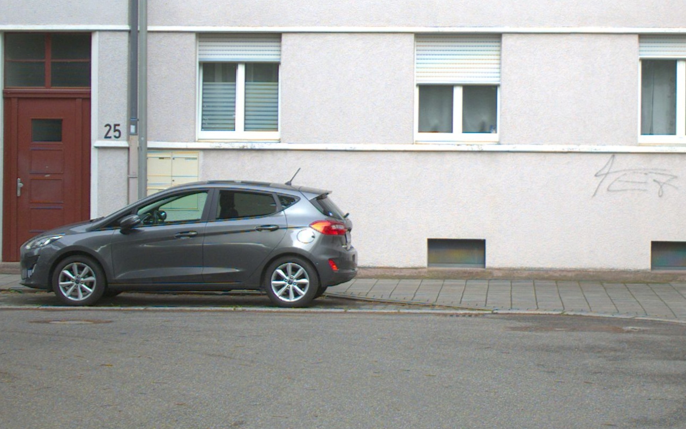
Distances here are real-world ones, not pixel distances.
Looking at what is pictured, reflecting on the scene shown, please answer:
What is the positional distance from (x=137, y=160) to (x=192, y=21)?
6.74ft

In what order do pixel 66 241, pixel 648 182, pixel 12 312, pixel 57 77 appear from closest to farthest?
pixel 12 312 < pixel 66 241 < pixel 648 182 < pixel 57 77

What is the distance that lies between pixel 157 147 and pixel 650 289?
21.7 feet

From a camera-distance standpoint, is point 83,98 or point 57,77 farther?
point 57,77

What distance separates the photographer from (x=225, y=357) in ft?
49.0

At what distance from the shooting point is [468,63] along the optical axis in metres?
25.2

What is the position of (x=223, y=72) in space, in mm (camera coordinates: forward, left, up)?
(25962, 1694, 1990)

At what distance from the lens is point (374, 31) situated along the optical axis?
25.1 metres

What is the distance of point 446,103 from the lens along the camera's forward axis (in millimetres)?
25386

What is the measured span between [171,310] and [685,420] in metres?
9.86

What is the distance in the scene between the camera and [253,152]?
997 inches

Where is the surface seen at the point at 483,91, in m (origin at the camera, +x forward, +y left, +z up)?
(25.34, -1.94, 1.68)

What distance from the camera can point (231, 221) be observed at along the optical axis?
21312mm

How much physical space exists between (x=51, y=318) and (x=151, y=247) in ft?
8.32

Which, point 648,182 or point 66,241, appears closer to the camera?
point 66,241

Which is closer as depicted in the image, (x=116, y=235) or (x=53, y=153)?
(x=116, y=235)

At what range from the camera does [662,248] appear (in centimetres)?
2483

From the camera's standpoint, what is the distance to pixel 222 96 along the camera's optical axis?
2570cm

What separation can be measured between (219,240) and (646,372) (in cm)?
787

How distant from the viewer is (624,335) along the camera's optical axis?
1769 cm

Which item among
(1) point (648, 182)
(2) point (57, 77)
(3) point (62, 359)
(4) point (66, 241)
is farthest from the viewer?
(2) point (57, 77)

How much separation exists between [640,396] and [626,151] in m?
12.4

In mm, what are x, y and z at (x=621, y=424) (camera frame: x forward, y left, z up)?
(11352, -1720, -1289)
